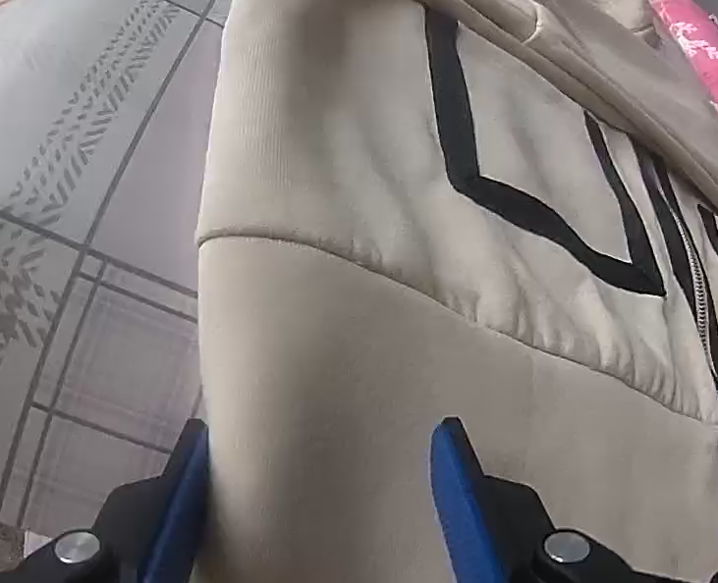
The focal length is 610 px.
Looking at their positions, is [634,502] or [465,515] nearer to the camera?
[465,515]

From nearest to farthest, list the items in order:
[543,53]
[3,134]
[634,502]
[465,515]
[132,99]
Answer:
[465,515], [3,134], [132,99], [634,502], [543,53]

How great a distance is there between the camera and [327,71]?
0.604 ft

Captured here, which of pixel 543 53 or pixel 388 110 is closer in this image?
pixel 388 110

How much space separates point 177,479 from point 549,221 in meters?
0.172

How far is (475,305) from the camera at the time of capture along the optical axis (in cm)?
16.2

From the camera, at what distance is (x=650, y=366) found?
198mm

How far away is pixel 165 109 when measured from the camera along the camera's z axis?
15.2 cm

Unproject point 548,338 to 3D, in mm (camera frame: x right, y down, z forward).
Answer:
(56, 14, 173)

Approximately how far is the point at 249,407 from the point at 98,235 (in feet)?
0.173

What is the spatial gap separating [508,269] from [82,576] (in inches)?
5.80

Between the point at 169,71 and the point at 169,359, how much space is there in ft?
0.288

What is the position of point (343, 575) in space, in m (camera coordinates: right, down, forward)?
(-0.003, 0.055, 0.109)

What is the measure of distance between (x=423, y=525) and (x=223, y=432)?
0.051 meters

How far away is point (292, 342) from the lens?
0.121 m

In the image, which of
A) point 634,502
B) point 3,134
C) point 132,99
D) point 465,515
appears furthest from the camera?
point 634,502

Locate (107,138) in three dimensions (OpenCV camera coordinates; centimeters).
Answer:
(-6.2, -3.8, 13.7)

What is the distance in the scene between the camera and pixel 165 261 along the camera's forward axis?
0.431ft

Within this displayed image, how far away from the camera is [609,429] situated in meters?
0.173

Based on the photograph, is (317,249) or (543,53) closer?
(317,249)

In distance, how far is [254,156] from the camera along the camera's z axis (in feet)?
0.470

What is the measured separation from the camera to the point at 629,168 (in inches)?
11.87

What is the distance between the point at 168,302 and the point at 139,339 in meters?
0.011
